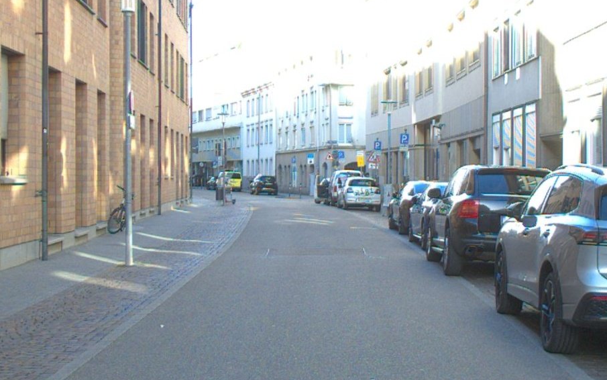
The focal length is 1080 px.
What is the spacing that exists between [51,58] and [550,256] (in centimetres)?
1321

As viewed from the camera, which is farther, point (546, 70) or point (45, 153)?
point (546, 70)

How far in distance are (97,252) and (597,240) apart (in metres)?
13.8

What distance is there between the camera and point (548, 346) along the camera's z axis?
987cm

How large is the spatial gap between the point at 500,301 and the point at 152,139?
2961cm

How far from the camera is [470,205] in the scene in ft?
53.9

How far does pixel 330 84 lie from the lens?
7960 centimetres

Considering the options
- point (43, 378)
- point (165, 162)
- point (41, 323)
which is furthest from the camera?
point (165, 162)

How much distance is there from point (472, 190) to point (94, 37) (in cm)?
1230

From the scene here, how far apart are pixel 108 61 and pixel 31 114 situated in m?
8.82

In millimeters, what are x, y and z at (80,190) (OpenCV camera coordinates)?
(-5145, 5, 24970)

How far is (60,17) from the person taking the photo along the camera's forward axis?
21514mm

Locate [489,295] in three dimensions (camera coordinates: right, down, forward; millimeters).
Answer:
(2373, 1274, 13833)

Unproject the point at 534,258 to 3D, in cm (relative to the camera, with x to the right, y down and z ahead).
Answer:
(236, 67, 1107)

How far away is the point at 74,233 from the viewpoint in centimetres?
2293

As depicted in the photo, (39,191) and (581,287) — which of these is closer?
(581,287)

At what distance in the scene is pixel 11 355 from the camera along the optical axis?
31.5ft

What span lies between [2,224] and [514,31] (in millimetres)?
16519

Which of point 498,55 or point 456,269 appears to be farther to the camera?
point 498,55

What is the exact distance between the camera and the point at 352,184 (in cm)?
5010

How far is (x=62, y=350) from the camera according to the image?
9846 mm

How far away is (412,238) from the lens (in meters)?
25.3

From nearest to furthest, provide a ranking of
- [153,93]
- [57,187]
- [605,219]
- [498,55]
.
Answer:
[605,219]
[57,187]
[498,55]
[153,93]
